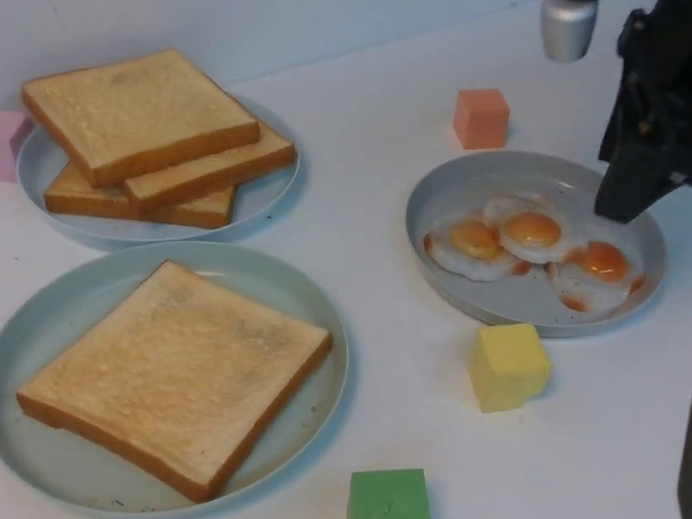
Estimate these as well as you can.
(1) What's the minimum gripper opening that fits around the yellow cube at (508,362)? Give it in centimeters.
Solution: 4.6
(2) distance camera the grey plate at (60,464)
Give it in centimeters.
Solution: 37.7
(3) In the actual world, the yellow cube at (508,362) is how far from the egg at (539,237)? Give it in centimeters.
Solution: 13.5
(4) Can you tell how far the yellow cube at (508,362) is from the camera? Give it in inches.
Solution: 16.8
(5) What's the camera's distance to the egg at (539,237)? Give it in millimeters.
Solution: 537
